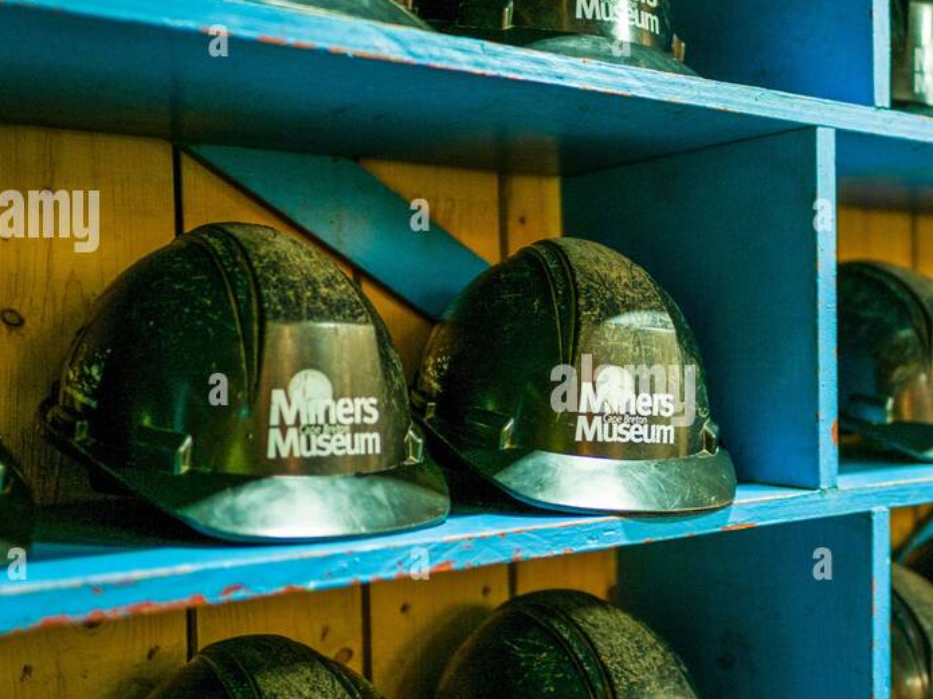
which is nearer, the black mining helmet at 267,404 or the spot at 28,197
black mining helmet at 267,404
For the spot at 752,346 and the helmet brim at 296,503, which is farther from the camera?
spot at 752,346
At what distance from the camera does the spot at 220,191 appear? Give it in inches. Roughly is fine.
45
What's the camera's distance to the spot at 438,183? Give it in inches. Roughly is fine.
50
